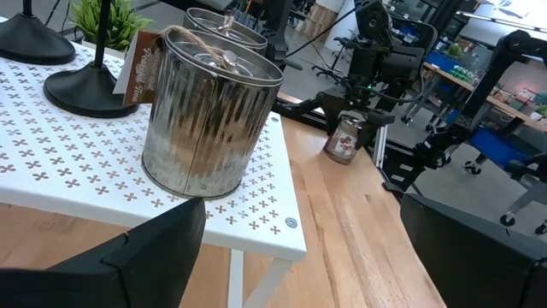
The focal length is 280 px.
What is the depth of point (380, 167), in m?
0.720
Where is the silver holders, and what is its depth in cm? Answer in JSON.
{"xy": [205, 120], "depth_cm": 15.6}
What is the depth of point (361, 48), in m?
0.551
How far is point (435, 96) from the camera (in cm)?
401.4
